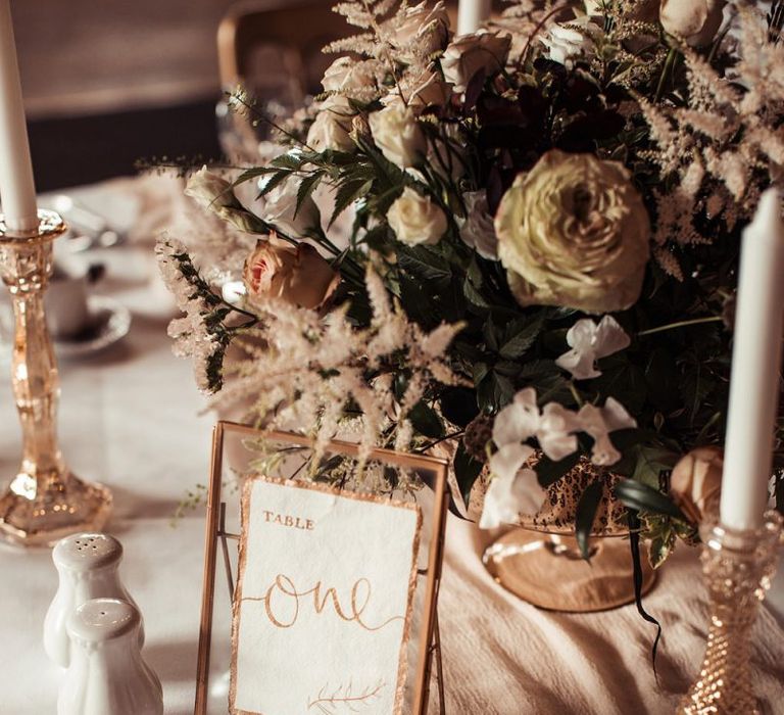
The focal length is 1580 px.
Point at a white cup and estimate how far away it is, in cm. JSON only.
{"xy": [68, 299], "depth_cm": 121.6}
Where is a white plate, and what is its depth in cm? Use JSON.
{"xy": [101, 329], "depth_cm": 124.9}
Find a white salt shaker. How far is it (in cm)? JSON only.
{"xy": [82, 585], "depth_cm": 84.4}
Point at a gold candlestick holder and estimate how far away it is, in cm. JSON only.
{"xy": [733, 616], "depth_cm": 72.2}
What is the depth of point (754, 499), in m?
0.692
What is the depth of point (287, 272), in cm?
74.5
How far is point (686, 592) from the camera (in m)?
0.935
